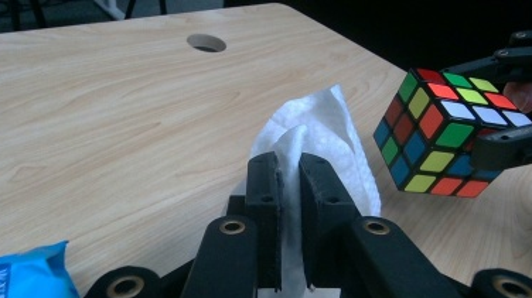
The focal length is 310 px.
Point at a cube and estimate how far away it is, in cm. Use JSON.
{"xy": [444, 134], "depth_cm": 15.9}
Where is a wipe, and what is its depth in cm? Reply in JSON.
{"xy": [326, 134], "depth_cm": 11.9}
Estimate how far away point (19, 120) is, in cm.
23.2
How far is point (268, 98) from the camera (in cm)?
33.1
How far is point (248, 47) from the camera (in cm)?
40.8
